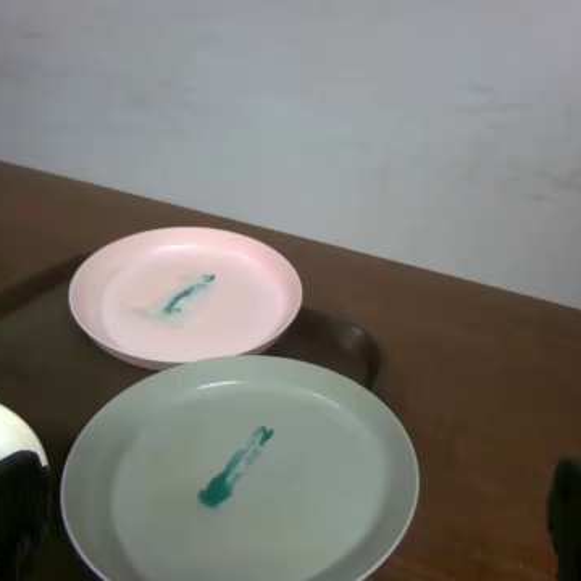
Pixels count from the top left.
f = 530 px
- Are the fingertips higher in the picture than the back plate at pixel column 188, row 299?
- no
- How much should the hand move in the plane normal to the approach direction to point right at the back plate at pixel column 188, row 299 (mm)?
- 95 mm to the left and 125 mm down
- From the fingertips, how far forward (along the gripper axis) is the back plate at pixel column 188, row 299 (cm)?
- 33.6 cm
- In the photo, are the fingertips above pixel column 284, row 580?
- yes
